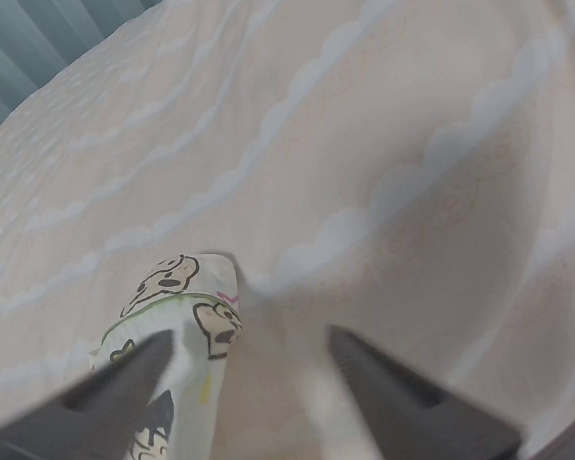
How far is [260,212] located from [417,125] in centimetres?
8.9

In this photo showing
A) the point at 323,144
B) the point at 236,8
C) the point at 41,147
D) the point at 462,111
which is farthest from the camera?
the point at 41,147

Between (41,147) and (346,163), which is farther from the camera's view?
(41,147)

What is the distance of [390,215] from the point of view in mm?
103

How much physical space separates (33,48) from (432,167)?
4.514 feet

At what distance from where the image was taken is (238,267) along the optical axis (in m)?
0.144

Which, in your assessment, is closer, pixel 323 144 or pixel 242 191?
pixel 323 144

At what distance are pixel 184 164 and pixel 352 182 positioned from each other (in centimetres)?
14.0

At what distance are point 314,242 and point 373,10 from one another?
0.405 ft

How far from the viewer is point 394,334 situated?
95mm

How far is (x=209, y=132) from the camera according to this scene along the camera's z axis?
0.189 m

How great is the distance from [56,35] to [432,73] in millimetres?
1318

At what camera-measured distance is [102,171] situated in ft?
0.707

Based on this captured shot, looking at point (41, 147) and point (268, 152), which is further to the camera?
point (41, 147)

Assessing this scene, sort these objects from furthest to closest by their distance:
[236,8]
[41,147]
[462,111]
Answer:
[41,147], [236,8], [462,111]

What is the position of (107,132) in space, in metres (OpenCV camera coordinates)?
(-0.204, -0.109, 0.235)

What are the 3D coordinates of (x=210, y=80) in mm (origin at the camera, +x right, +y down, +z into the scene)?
(-67, -135, 201)

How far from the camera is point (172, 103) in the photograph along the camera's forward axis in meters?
0.224

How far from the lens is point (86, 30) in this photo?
26.06 inches

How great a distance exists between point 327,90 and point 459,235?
0.089 metres

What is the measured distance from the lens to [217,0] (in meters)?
0.207

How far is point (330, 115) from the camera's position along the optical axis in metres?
0.117

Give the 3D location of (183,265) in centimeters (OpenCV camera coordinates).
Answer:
(-5.3, 1.9, 12.6)
